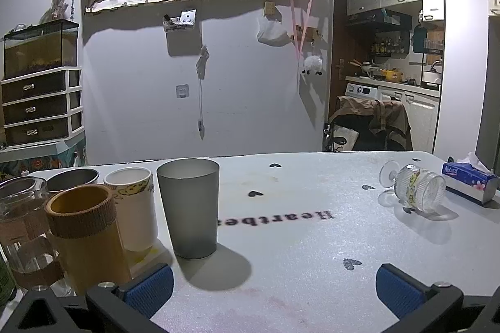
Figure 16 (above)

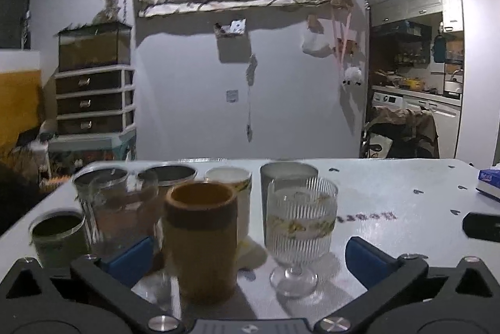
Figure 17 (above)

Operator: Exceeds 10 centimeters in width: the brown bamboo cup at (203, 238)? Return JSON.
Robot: {"result": false}
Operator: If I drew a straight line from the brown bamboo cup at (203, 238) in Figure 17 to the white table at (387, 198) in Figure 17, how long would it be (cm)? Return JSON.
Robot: {"result_cm": 44.1}
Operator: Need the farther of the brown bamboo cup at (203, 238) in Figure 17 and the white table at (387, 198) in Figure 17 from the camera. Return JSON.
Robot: {"result": "white table"}
